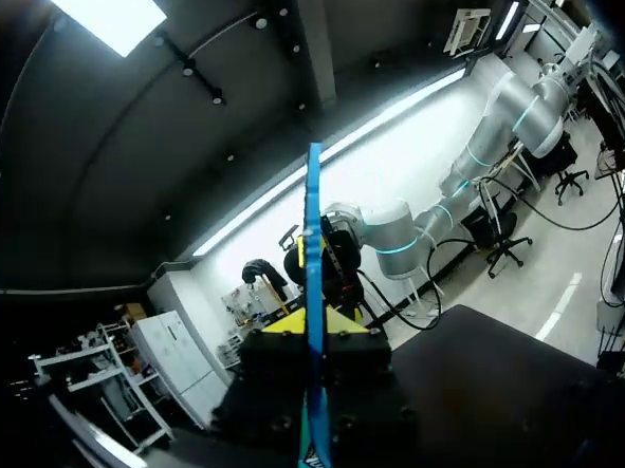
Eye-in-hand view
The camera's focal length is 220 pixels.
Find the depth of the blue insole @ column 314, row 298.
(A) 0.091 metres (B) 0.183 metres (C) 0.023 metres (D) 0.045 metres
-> A
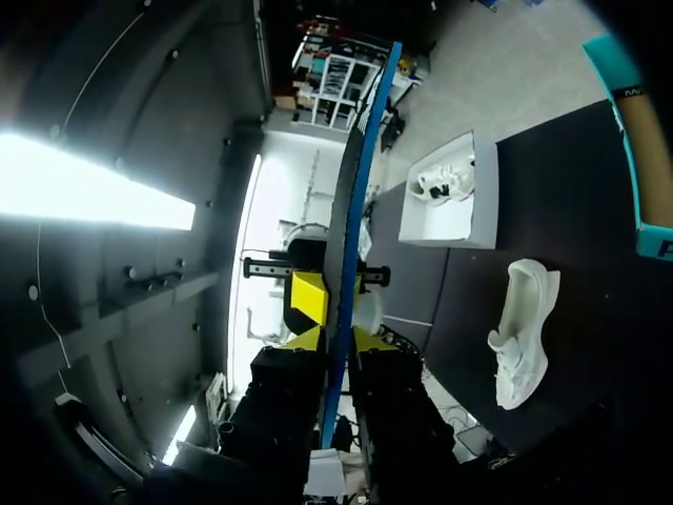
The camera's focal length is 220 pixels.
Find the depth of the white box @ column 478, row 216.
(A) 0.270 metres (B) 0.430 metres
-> B
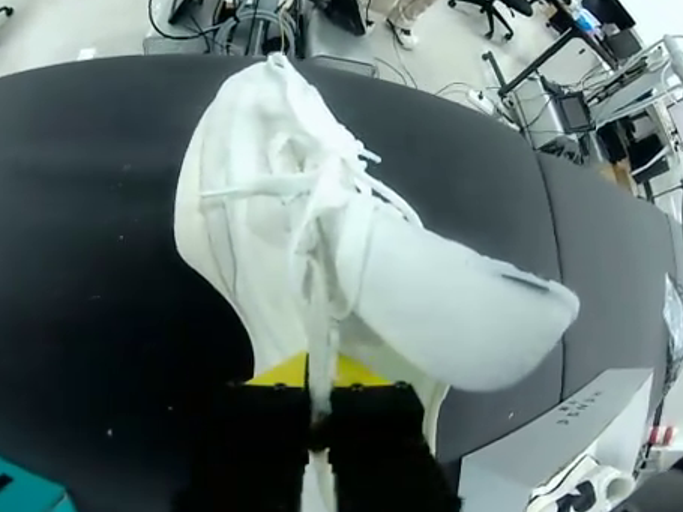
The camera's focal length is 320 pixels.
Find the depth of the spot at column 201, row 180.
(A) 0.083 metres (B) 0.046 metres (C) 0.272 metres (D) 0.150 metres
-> D
